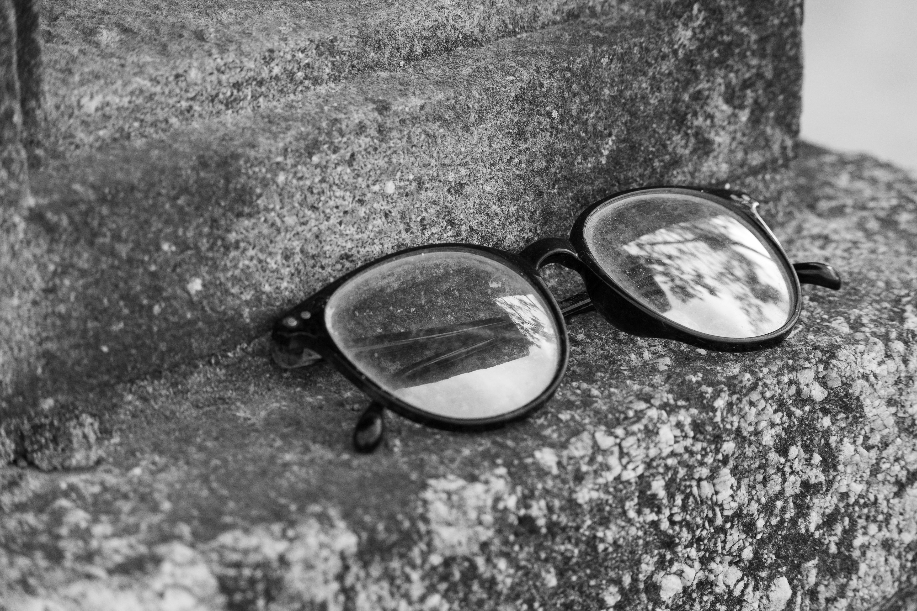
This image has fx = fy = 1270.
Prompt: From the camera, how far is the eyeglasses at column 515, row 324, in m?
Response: 0.306 m

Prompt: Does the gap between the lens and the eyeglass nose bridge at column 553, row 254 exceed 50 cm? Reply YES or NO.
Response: NO

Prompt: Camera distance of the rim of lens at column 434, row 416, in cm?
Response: 28.4 cm

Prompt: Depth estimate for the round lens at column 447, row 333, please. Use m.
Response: 0.303 m

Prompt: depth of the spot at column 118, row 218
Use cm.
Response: 27.4 cm

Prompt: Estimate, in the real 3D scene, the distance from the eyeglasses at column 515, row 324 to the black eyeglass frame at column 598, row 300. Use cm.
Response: 3.0 cm

